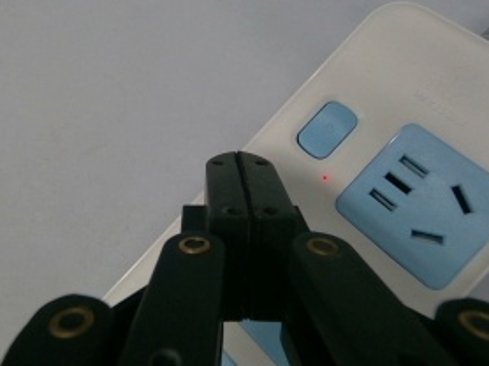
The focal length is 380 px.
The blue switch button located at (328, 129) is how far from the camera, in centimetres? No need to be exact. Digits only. 11
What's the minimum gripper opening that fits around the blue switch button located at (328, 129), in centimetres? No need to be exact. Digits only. 1
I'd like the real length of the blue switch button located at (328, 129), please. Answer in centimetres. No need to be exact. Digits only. 2
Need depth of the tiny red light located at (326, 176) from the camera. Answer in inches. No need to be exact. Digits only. 4
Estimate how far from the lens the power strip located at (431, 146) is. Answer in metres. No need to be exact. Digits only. 0.10
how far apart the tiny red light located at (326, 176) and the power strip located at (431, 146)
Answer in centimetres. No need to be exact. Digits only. 3
